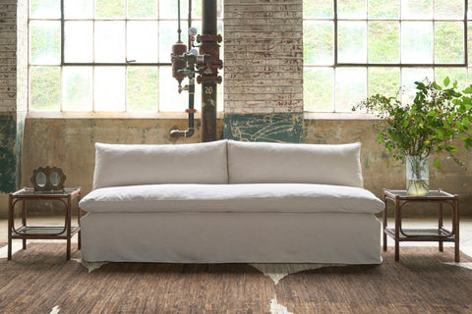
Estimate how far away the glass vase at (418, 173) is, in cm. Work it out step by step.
Edge pixels: (417, 156), (417, 196)
Real size ≈ 28.5 cm
Apparent size = 196 − 156 = 40 px
Focal length ≈ 490 px
Depth = focal length × real size / apparent size = 490 × 28.5 / 40 = 349.1 cm
